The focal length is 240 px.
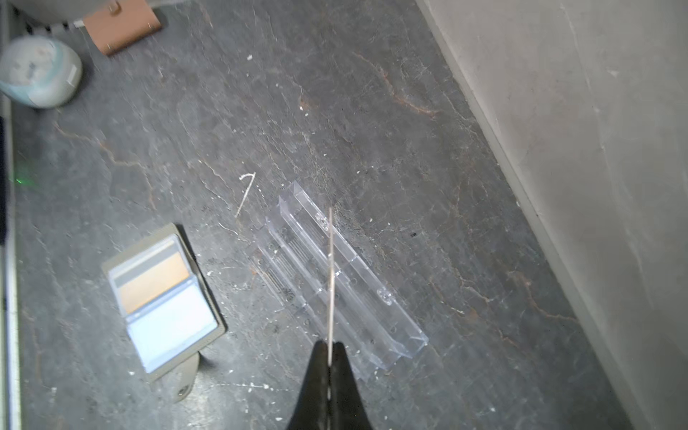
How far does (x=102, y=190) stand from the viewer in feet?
1.14

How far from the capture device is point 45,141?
362mm

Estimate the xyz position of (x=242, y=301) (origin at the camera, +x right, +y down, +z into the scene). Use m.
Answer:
(-0.118, 0.107, 0.320)

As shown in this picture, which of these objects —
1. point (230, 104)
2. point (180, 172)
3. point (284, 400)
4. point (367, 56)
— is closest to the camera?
point (284, 400)

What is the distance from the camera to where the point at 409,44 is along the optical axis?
424 mm

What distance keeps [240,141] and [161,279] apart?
21.1 cm

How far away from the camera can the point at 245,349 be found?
0.31 m

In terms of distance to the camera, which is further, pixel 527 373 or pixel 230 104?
pixel 230 104

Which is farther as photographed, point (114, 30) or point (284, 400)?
point (114, 30)

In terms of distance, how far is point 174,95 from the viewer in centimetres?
38.7

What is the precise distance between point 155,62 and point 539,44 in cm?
56.7

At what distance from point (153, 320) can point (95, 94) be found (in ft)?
1.14

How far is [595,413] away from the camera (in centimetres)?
30.4

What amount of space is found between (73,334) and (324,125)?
0.42 meters

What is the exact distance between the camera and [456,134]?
0.39 meters

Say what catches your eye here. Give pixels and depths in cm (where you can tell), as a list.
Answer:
- clear tiered stand [372, 290]
- grey card holder [175, 327]: 30.2 cm

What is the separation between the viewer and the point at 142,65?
398 millimetres

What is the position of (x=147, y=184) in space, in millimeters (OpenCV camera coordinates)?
(-269, -42, 352)
